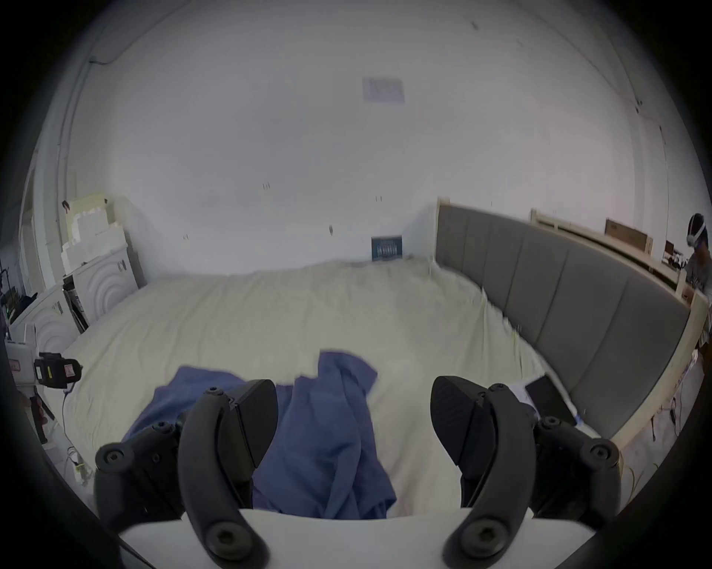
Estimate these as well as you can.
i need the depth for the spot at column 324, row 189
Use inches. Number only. 41.3
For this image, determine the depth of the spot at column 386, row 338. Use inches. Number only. 21.4
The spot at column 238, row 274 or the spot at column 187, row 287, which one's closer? spot at column 187, row 287
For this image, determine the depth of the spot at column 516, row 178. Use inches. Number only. 40.9
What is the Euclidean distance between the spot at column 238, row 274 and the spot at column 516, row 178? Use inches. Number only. 76.8
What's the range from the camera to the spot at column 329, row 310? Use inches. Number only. 26.8
